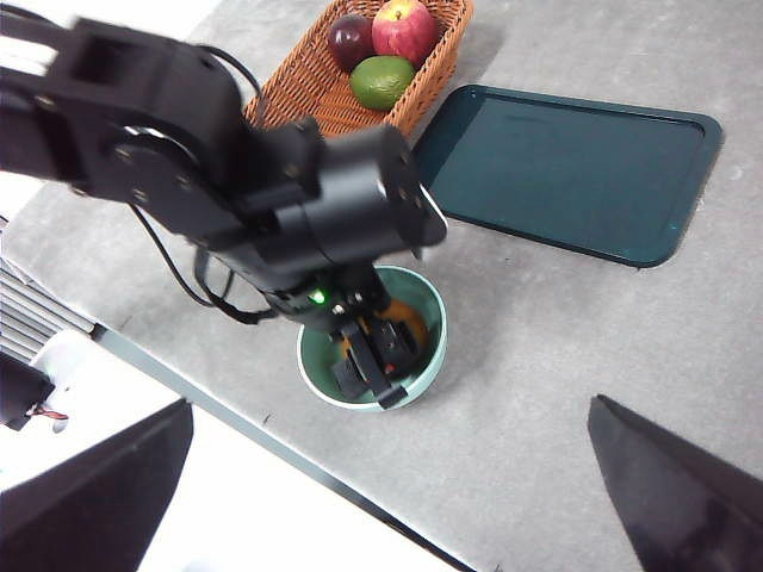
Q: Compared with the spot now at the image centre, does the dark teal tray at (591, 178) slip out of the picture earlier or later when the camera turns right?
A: Later
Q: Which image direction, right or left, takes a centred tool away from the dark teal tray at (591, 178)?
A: Left
